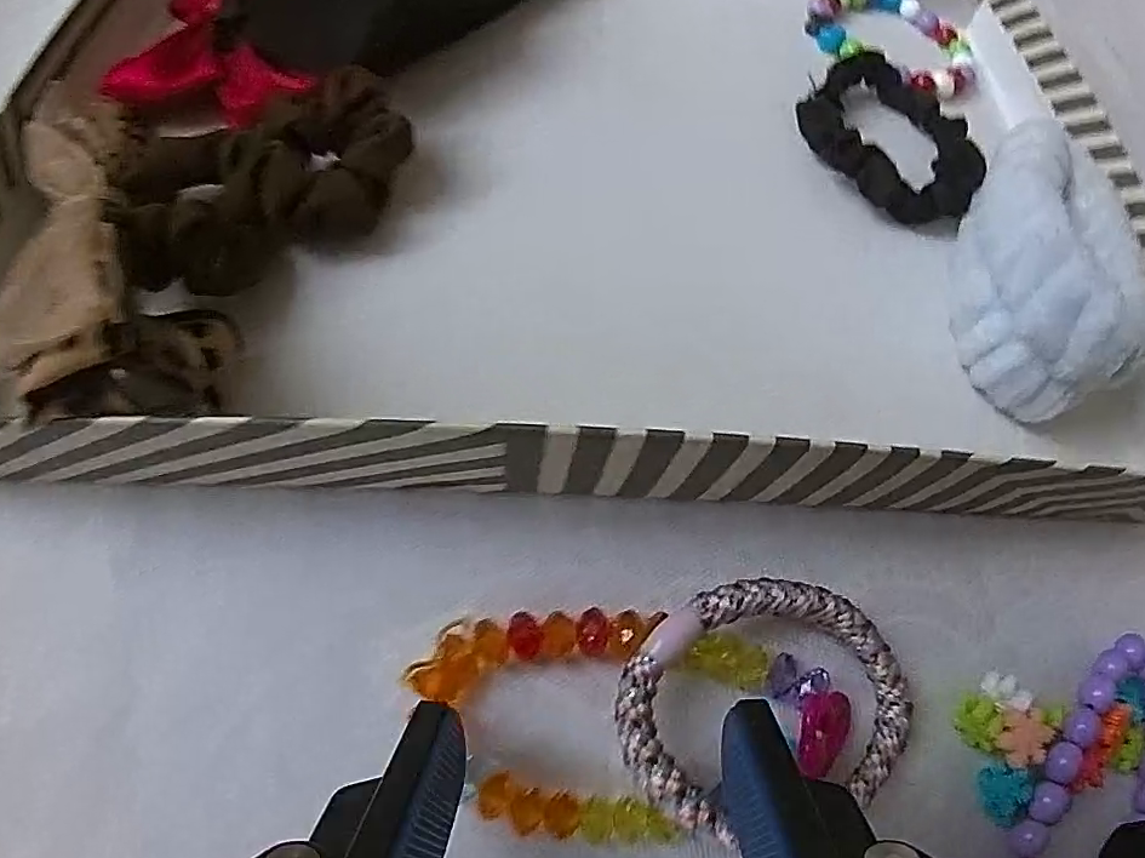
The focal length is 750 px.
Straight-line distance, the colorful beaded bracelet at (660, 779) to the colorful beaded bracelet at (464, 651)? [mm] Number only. 43
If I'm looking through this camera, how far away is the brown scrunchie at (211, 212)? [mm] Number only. 136
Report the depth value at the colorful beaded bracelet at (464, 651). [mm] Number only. 137
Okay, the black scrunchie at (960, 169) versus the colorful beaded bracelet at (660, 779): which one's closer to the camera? colorful beaded bracelet
